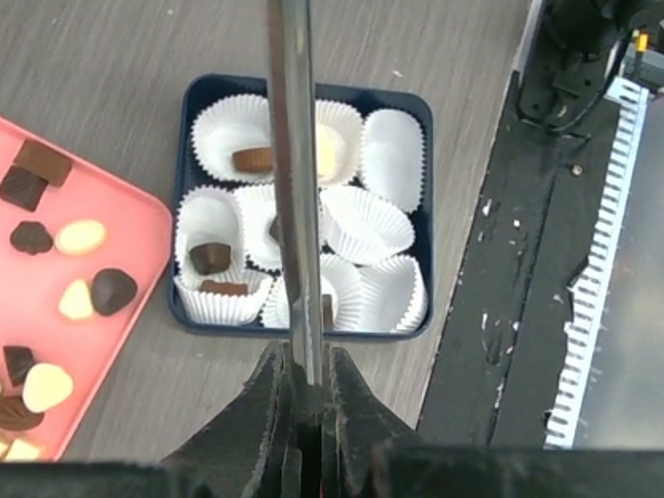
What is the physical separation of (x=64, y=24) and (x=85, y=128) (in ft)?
0.290

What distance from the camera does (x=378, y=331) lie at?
45.0cm

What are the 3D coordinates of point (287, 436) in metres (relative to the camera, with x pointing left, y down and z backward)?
(0.006, 0.027, -0.089)

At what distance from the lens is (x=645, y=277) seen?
21.13 inches

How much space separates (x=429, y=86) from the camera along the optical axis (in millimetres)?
541

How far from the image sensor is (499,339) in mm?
505

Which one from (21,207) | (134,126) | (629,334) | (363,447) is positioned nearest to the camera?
(363,447)

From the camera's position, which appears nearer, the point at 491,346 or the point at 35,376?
the point at 35,376

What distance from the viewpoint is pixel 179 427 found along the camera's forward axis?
450mm

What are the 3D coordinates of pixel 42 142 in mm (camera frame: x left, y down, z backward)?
(215, -79, -462)

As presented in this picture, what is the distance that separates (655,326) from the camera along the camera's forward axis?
529 millimetres

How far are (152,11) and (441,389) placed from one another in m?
0.383

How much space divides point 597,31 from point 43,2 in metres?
0.445

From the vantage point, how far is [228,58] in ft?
1.691

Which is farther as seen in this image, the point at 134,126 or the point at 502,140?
the point at 502,140

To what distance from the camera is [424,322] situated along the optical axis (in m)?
0.447

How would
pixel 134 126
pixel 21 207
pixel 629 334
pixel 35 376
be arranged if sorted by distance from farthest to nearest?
pixel 629 334, pixel 134 126, pixel 21 207, pixel 35 376

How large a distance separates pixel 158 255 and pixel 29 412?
14.1 centimetres

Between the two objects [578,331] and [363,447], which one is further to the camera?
[578,331]

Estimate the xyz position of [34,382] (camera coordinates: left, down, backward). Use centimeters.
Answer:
(20.4, 9.2, -41.9)

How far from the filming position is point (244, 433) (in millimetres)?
86

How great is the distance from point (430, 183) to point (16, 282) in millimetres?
311

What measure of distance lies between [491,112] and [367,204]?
0.156 metres
